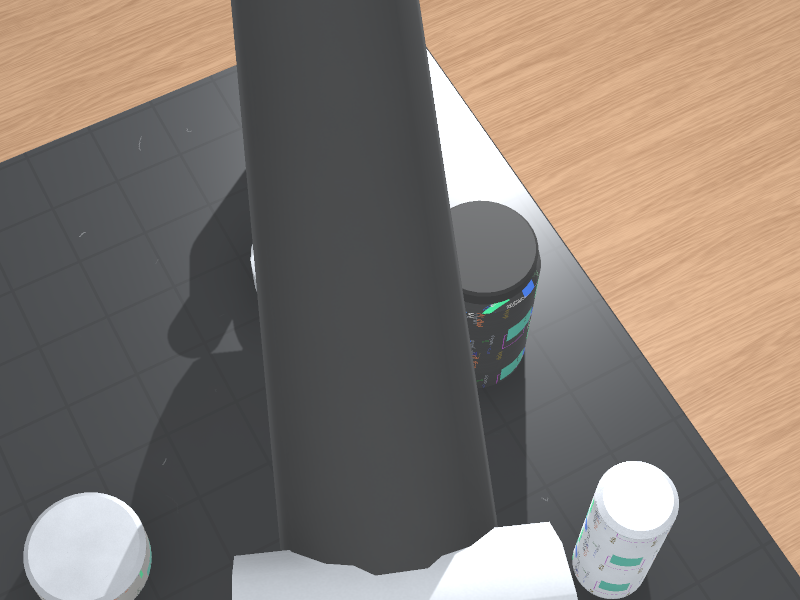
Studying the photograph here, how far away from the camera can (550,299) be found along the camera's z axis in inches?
43.84

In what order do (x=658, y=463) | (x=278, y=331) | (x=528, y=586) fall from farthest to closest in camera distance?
(x=658, y=463) > (x=278, y=331) > (x=528, y=586)

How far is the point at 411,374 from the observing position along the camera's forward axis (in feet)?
1.300

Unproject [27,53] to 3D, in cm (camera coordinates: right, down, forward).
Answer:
(-62.5, -41.3, 235.1)

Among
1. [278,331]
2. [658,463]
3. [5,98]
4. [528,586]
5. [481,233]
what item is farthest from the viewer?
[5,98]

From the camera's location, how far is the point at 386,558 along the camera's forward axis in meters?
0.375

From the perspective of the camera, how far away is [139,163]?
117.2cm

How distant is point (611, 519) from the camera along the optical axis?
2.901ft

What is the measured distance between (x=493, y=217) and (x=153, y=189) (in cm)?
32.6

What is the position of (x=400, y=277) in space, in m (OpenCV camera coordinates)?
(0.000, -0.007, 0.408)

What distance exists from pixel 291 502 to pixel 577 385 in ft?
2.303

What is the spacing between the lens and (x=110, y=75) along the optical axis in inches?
91.76

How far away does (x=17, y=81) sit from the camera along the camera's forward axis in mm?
2322

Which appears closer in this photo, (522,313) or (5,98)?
(522,313)

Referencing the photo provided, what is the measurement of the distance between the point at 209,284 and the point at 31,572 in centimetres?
27.1

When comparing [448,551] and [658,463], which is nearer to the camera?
[448,551]

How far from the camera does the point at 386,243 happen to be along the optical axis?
1.345 feet

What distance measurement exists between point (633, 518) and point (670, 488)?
32 mm

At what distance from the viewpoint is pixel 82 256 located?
1.127 metres

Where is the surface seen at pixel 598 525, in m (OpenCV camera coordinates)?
(0.128, 0.145, 0.901)

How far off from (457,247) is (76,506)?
0.324 m

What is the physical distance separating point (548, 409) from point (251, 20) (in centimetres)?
65.8
